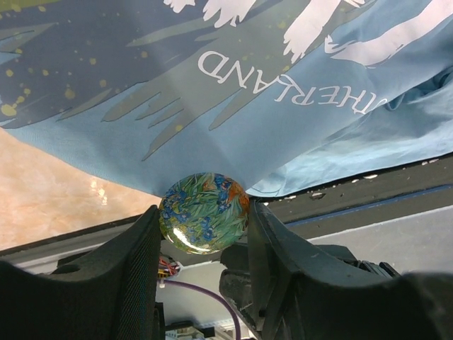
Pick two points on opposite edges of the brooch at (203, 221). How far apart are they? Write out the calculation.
Physical size ~ 3.8 cm
Edge pixels: (203, 173), (203, 254)
Size in the image = 254 - 173 = 81 px
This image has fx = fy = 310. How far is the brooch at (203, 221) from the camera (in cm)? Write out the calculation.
Distance from the camera = focal length * physical size / size in the image = 310 * 3.8 / 81 = 14.5 cm
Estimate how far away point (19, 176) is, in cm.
28.7
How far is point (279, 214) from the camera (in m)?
0.39
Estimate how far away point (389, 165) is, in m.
0.33
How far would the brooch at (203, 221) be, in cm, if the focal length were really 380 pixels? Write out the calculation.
Distance from the camera = focal length * physical size / size in the image = 380 * 3.8 / 81 = 17.8 cm
